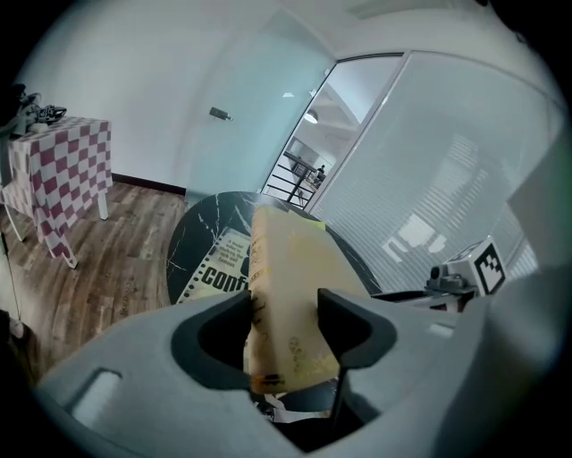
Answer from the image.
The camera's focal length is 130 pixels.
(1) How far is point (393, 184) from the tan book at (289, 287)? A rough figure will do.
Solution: about 0.81 meters
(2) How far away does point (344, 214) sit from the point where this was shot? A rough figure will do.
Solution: about 0.82 meters
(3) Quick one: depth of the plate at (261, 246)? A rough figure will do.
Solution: not found
